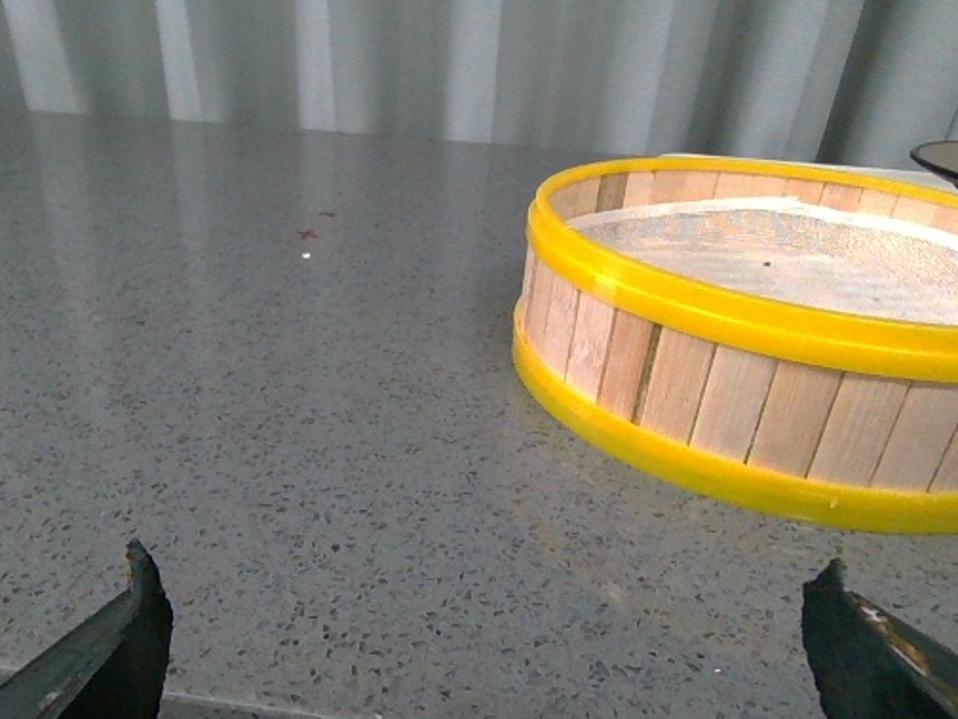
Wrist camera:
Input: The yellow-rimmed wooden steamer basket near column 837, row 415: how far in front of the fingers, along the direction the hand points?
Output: approx. 11.6 centimeters
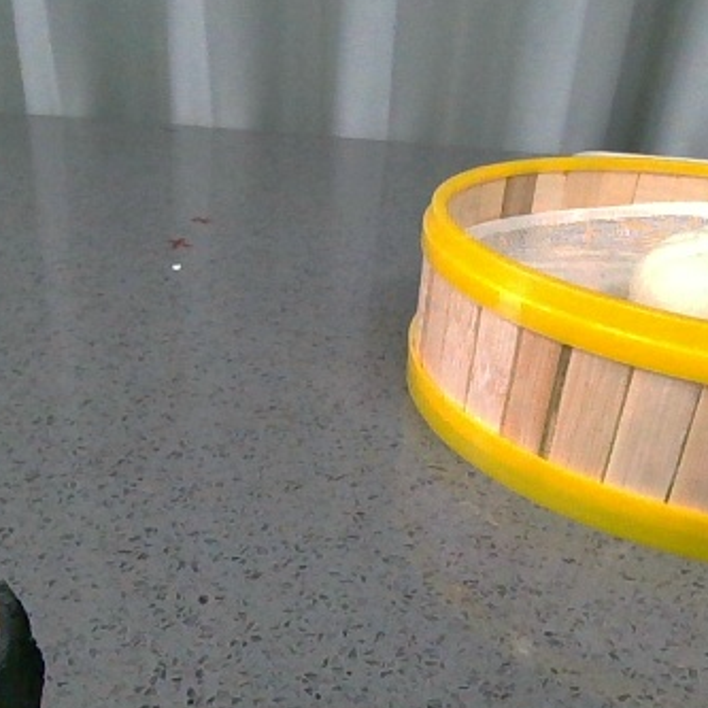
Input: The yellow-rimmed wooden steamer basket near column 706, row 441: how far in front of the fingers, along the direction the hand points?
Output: approx. 12.0 centimeters
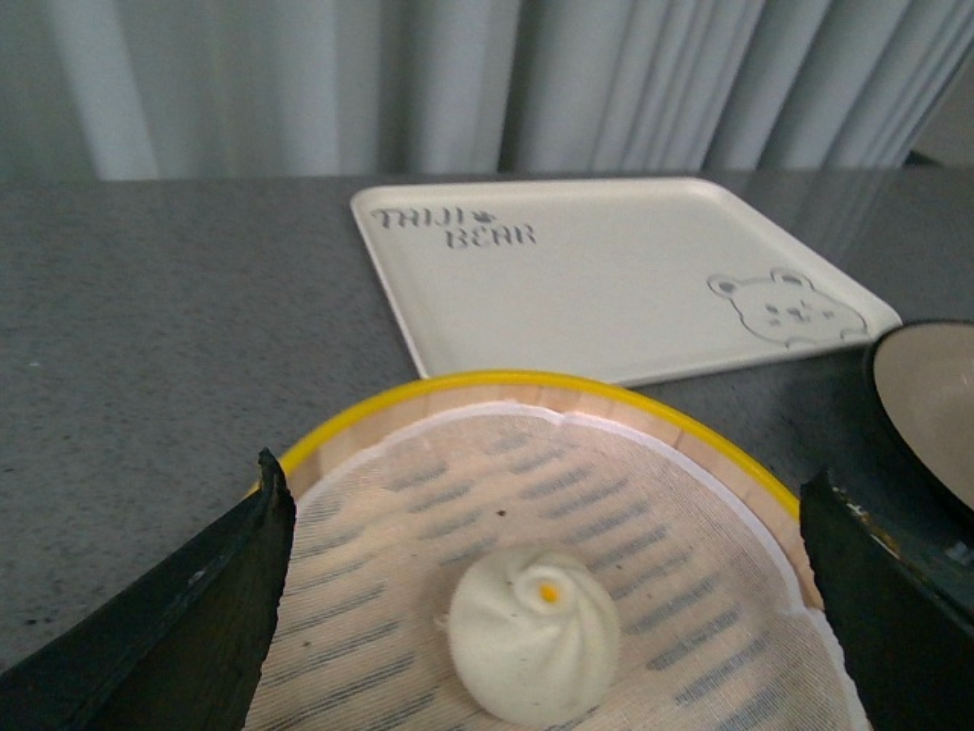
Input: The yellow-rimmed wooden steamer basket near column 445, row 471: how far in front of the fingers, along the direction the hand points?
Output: approx. 13.2 centimeters
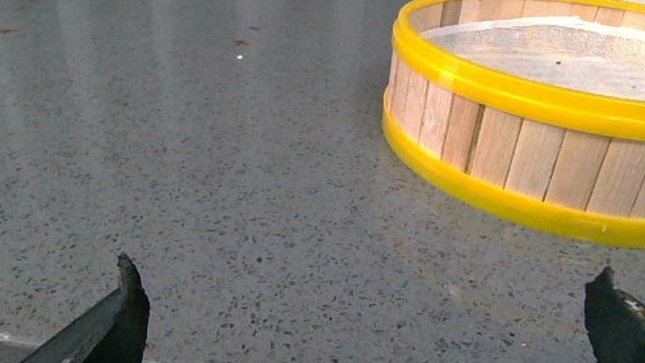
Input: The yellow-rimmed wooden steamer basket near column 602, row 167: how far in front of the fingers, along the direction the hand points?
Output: approx. 11.7 centimeters
